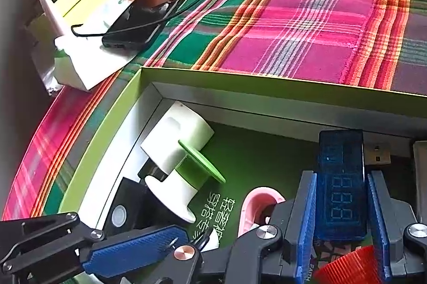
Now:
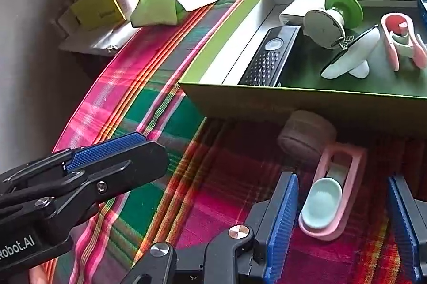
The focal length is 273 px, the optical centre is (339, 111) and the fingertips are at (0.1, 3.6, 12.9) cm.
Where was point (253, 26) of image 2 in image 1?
[128, 141]
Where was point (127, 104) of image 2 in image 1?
[45, 196]
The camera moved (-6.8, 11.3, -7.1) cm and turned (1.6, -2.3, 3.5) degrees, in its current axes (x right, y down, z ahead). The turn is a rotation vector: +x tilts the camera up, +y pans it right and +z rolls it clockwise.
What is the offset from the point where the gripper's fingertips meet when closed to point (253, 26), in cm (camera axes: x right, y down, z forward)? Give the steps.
Same point in image 1: (128, 141)
Lens distortion: too large to triangulate
Depth ≈ 22.9 cm
Right of the camera ≈ -7.8 cm
Down from the camera ≈ -7.7 cm
From the fingertips = (right, down, depth) − fingertips = (-7.8, -7.7, 22.9) − (0.1, 3.6, 12.9) = (-7.9, -11.3, 10.0) cm
Between the fingers? no
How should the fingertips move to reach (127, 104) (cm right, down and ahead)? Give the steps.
Same point in image 1: (45, 196)
Lens distortion: too large to triangulate
Depth ≈ 21.7 cm
Right of the camera ≈ -21.6 cm
Down from the camera ≈ -0.7 cm
From the fingertips = (right, down, depth) − fingertips = (-21.6, -0.7, 21.7) − (0.1, 3.6, 12.9) = (-21.7, -4.3, 8.8) cm
Between the fingers? no
